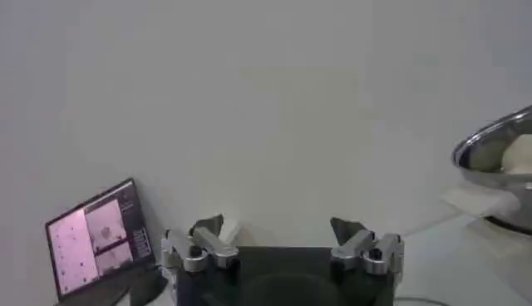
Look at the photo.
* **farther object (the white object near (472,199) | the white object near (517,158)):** the white object near (517,158)
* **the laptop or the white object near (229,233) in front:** the white object
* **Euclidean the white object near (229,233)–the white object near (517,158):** 57.2 cm
